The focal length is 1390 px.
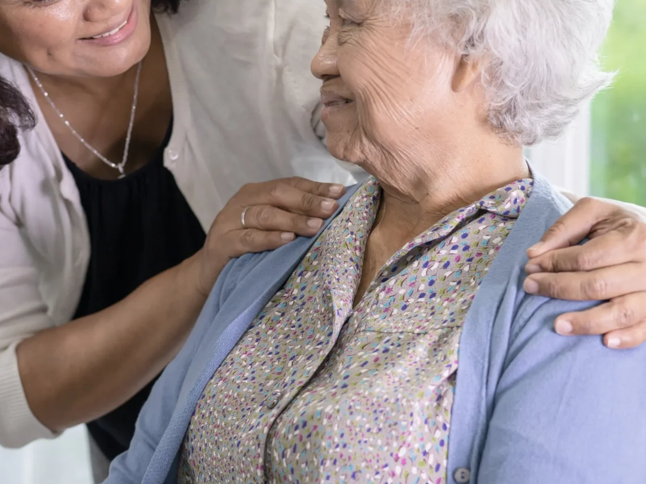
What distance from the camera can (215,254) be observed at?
1.59 metres

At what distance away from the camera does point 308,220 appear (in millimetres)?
1542

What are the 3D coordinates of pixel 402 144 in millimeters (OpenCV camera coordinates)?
(78, -97, 1401)

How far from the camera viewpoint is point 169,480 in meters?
1.49

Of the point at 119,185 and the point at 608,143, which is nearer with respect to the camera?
the point at 119,185

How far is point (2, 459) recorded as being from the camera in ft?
7.99

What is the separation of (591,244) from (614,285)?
0.15 feet

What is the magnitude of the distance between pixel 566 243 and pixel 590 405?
16 centimetres

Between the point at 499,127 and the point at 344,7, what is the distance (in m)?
0.20

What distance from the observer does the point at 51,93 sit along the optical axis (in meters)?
1.80

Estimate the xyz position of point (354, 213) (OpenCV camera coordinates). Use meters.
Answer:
(0.03, -0.03, 1.51)

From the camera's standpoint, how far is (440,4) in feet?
4.50

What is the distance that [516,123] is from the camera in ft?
4.65

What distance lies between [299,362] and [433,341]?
146mm

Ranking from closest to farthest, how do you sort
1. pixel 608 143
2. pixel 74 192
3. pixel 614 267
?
pixel 614 267 < pixel 74 192 < pixel 608 143

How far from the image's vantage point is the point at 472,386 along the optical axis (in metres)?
1.29

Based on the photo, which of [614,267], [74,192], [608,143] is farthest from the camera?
[608,143]

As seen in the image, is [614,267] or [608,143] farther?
[608,143]

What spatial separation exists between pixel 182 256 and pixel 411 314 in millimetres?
561

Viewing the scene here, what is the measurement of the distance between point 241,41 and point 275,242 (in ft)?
1.07

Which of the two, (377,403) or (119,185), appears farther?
(119,185)

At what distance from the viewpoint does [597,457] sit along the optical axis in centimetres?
122

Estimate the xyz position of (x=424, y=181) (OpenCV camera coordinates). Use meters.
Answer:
(0.10, -0.06, 1.42)
